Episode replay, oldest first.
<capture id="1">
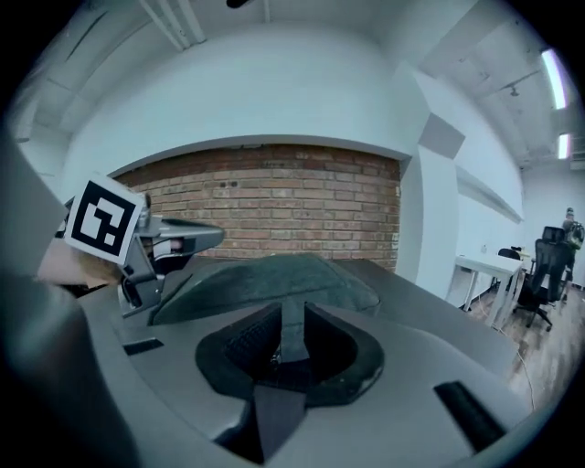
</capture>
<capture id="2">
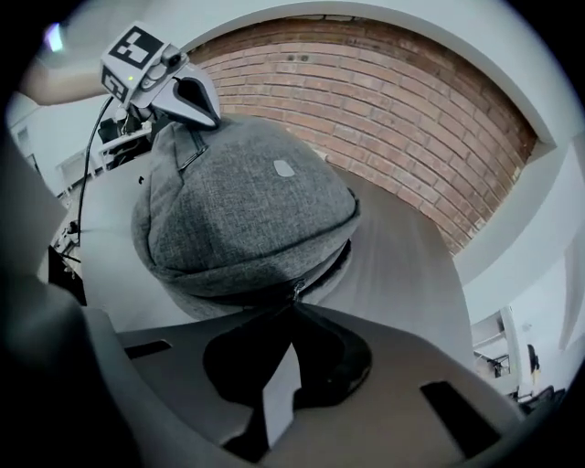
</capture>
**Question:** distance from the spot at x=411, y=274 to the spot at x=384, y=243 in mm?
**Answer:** About 89 mm.

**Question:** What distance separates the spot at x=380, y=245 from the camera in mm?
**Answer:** About 269 mm.

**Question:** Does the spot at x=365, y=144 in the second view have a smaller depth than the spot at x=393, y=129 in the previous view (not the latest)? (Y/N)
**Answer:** Y.

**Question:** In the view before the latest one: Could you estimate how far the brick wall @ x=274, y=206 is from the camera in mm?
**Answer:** About 760 mm.

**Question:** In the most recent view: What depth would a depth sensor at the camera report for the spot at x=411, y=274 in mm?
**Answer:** About 228 mm.

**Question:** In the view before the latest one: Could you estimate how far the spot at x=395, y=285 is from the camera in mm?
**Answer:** About 437 mm.

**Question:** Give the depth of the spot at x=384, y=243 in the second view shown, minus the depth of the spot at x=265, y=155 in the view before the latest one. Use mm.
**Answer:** -453 mm.

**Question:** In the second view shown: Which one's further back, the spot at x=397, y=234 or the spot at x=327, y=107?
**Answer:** The spot at x=327, y=107.

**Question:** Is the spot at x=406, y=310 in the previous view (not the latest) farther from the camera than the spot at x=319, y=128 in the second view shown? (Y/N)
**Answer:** N.

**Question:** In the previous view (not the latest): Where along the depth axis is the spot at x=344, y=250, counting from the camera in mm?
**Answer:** About 794 mm.

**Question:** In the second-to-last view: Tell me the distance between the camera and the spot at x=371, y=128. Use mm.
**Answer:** About 603 mm.

